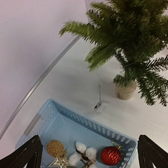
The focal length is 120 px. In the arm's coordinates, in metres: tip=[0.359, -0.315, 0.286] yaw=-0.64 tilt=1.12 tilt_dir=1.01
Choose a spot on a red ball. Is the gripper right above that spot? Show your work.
Red ball: at (110, 155)
Spot straight below the gripper: (103, 155)
Offset right in the picture ≈ 0.018 m
Offset up in the picture ≈ 0.000 m
Picture right, in the arm's axes = (cos(yaw), sin(yaw)) = (cos(-0.64), sin(-0.64)) = (0.802, -0.597)
Picture up, in the arm's axes = (-sin(yaw), cos(yaw)) = (0.597, 0.802)
Move = offset right × picture right + offset up × picture up = 0.018 × (0.802, -0.597) + 0.000 × (0.597, 0.802) = (0.014, -0.011) m
Goal = tip + move = (0.359, -0.315) + (0.014, -0.011) = (0.373, -0.326) m
Length of the move = √(0.014² + (-0.011)²) = 0.018 m
Lined up (within 0.02 m)? 0.018 < 0.02, so yes
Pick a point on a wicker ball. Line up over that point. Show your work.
Wicker ball: at (54, 148)
Spot straight below the gripper: (103, 155)
Offset right in the picture ≈ -0.142 m
Offset up in the picture ≈ 0.019 m
Picture right, in the arm's axes = (cos(yaw), sin(yaw)) = (cos(-0.64), sin(-0.64)) = (0.802, -0.597)
Picture up, in the arm's axes = (-sin(yaw), cos(yaw)) = (0.597, 0.802)
Move = offset right × picture right + offset up × picture up = -0.142 × (0.802, -0.597) + 0.019 × (0.597, 0.802) = (-0.103, 0.100) m
Goal = tip + move = (0.359, -0.315) + (-0.103, 0.100) = (0.256, -0.215) m
Length of the move = √((-0.103)² + 0.100²) = 0.144 m
Lined up already (within 0.02 m)? 0.144 ≥ 0.02, so no
